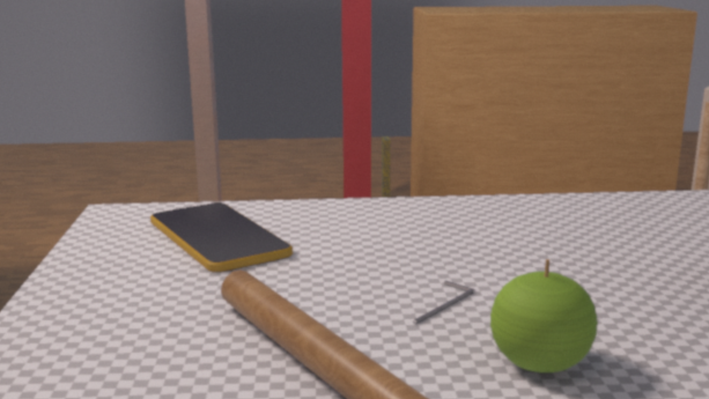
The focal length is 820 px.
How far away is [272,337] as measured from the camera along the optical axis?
0.493m

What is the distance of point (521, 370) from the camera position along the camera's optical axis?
46.9 centimetres

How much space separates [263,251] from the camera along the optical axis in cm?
63.7

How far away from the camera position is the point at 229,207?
747mm

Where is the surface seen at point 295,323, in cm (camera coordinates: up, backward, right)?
(-7.2, -47.6, -3.4)

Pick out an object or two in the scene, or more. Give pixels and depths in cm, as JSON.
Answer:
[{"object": "hex key", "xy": [448, 303], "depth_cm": 55.3}, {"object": "phone", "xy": [220, 237], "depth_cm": 66.9}]

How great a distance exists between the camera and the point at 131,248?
67.0 centimetres

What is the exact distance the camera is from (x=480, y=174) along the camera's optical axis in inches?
105.56

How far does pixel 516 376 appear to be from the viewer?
0.462 meters

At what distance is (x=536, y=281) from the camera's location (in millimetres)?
455

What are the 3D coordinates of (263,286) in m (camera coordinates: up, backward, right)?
(-0.056, -0.526, -0.059)
